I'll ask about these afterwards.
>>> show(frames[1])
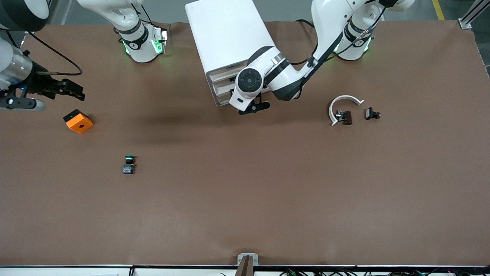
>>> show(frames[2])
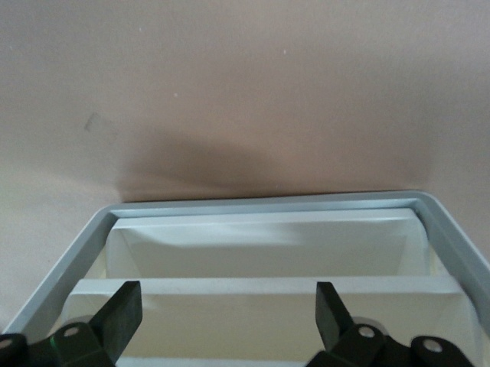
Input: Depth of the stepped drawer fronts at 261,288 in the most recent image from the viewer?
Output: 18.5 cm
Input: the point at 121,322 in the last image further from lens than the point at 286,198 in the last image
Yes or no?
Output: No
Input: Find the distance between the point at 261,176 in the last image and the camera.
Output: 24.7 cm
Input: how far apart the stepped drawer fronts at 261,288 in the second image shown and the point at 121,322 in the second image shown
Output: 8.5 cm
